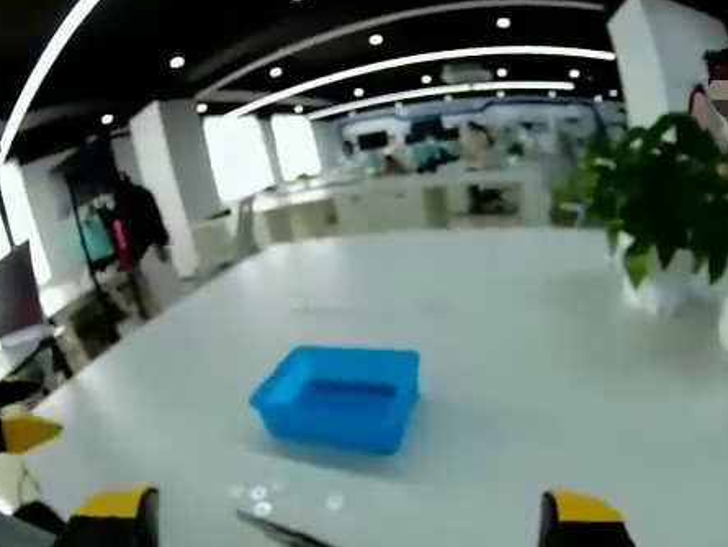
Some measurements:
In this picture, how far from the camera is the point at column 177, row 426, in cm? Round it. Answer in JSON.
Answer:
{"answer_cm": 39}
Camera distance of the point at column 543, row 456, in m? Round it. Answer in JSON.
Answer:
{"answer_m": 0.26}
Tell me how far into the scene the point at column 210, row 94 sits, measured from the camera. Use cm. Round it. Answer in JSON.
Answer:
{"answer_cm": 372}
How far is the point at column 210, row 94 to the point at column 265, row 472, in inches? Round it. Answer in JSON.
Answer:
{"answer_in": 183}
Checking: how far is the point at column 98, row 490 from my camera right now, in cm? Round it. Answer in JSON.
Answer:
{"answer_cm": 27}
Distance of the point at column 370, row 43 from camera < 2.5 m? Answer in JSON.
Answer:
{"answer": false}
